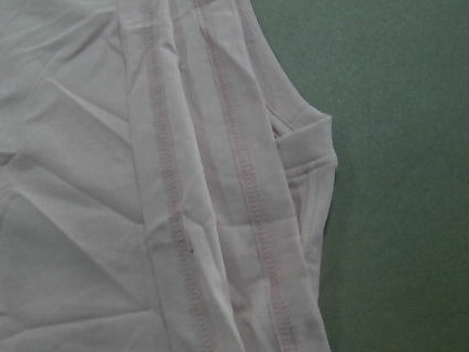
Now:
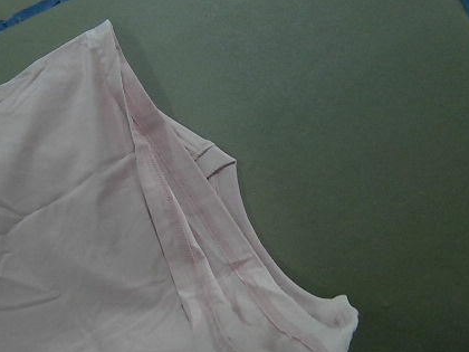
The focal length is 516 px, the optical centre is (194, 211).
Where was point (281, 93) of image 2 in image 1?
[430, 122]
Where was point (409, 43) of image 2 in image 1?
out of view
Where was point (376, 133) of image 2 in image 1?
out of view
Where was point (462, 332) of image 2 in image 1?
out of view
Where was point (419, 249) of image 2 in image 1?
out of view
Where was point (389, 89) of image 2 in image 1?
out of view
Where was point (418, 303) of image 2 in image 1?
out of view
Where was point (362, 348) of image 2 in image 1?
out of view
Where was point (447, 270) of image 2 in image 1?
out of view
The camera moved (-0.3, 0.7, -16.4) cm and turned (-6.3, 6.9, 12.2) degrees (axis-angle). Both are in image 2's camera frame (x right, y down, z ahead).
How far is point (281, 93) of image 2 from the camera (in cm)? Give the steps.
Match in image 1: (430, 122)
Lens distortion: small
With the camera's turn undone = (430, 122) rotated by (6.3, -6.9, -12.2) degrees = (335, 27)
Parallax in y = 27 - 93 = -66 px
Pixels from centre = 27 - 211 = -184 px
Depth = (focal length * move down - pixels from centre * move ahead) / parallax = (516 * 0.7 - (-184) * (-16.4)) / (-66) = (361.2 - 3017.6) / (-66) = -2656.4 / (-66) = 40.2 cm
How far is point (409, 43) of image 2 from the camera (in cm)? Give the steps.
Match in image 1: out of view, so can't triangulate
Estimated depth: about 39.8 cm
